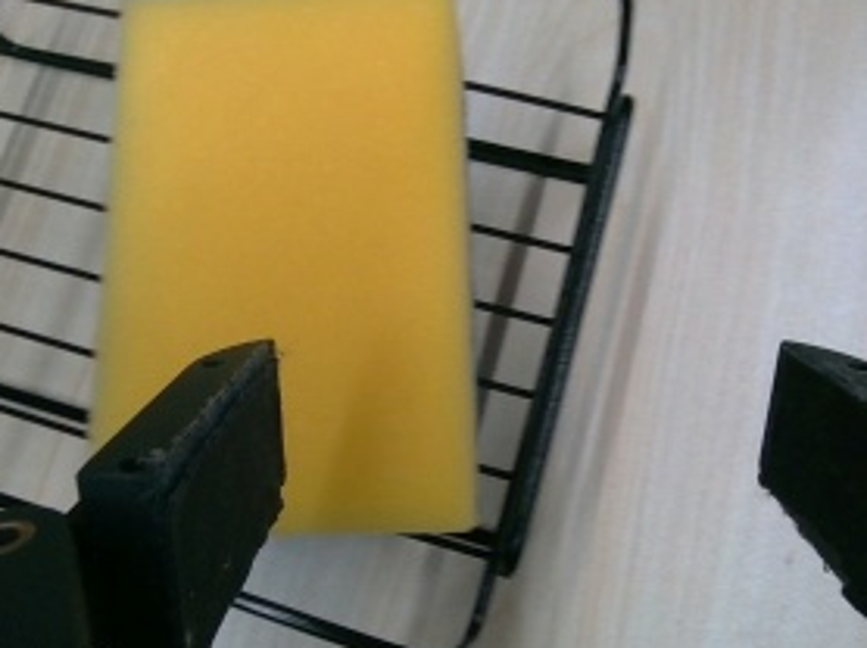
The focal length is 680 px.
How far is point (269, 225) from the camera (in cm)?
12.7
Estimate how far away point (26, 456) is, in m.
0.190
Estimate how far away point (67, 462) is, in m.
0.189
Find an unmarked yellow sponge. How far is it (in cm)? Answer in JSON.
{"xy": [291, 228], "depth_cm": 12.7}
